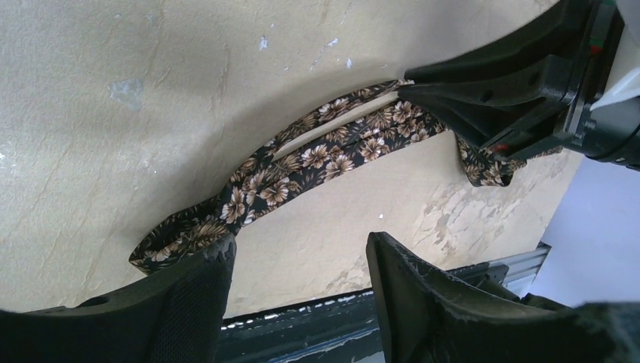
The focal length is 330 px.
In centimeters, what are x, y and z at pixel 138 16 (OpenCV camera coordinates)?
(-9.6, -8.7, 16.6)

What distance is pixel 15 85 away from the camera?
0.151 m

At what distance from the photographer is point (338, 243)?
32.4 centimetres

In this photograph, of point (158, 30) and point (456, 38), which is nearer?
point (158, 30)

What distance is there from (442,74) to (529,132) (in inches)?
2.89

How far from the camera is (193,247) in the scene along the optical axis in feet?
0.696

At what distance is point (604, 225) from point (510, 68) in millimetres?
639

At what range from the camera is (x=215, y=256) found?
0.381 ft

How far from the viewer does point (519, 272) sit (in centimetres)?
67.4

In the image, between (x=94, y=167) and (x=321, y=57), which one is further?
(x=321, y=57)

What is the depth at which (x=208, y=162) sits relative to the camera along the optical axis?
0.218 metres

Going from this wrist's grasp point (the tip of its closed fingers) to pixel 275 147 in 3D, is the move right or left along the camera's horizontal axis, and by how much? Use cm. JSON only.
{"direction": "left", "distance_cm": 2.8}

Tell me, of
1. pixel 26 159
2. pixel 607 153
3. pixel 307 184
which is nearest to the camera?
pixel 26 159

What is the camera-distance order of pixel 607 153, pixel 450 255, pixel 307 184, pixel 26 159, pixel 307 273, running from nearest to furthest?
pixel 26 159, pixel 607 153, pixel 307 184, pixel 307 273, pixel 450 255

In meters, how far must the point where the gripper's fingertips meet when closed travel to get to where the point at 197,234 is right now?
0.101

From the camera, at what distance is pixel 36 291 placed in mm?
191

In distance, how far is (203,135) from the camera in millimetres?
209

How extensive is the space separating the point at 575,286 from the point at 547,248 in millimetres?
89

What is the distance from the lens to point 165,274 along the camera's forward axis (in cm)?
9.6

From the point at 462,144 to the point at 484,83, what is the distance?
172mm

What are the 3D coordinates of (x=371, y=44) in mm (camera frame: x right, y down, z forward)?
(37, -109, 253)

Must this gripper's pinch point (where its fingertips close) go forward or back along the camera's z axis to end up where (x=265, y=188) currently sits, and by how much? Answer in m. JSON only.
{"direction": "forward", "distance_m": 0.097}

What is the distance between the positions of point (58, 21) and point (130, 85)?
0.038 metres

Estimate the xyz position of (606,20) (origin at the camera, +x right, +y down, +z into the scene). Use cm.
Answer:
(14.1, -8.2, 16.1)

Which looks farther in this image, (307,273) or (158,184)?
(307,273)

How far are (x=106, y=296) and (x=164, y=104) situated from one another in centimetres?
14.0

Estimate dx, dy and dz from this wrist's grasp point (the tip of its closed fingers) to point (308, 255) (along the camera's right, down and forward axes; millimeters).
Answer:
(-8, 42, 159)
